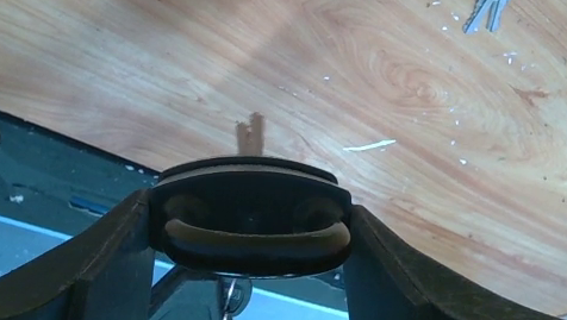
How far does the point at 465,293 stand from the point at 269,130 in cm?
25.0

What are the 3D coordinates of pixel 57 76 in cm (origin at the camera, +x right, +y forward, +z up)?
(-12.7, 27.9, 4.7)

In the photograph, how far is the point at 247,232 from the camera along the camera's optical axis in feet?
0.46

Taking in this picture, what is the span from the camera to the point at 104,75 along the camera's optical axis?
280 mm

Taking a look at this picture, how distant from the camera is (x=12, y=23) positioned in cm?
24.7

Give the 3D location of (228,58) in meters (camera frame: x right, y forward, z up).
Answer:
(-0.030, 0.274, 0.054)

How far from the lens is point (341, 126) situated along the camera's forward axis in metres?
0.33

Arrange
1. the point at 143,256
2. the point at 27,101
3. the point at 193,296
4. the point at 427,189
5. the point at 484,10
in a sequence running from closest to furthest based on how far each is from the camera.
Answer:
1. the point at 143,256
2. the point at 193,296
3. the point at 484,10
4. the point at 27,101
5. the point at 427,189

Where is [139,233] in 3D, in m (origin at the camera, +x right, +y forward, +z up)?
(-0.033, 0.116, -0.017)

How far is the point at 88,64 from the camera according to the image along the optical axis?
27.2 centimetres

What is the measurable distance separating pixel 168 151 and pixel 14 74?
10.6 cm

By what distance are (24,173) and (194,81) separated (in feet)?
0.51

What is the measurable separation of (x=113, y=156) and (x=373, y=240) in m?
0.27

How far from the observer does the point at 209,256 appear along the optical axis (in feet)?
0.42

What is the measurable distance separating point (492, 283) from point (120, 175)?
408 mm

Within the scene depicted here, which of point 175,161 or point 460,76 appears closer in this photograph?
point 460,76

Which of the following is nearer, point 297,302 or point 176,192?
point 176,192

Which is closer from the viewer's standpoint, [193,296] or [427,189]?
[193,296]

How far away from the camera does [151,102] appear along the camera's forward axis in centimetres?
30.1

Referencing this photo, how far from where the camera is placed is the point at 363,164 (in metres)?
0.36

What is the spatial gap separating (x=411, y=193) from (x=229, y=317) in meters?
0.23

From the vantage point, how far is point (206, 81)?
0.947 feet

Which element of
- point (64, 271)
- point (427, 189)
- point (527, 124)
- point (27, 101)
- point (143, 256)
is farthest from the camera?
point (427, 189)
